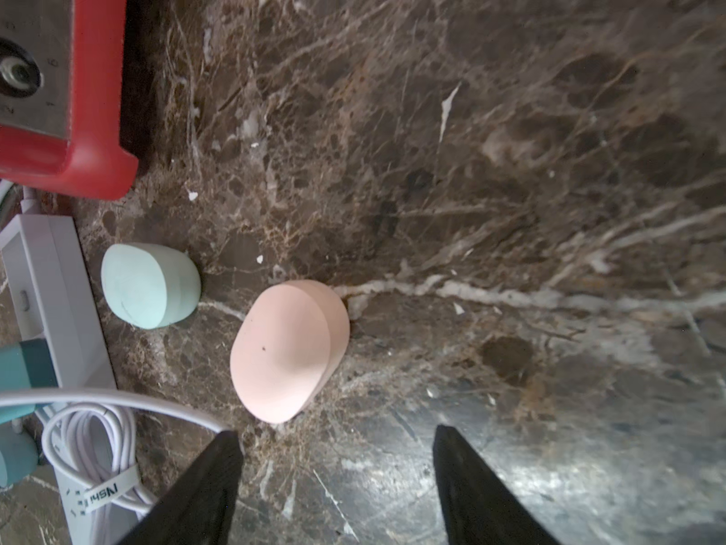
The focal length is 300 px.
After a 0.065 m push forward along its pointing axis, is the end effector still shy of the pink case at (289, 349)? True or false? False
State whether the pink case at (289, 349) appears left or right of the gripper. Left
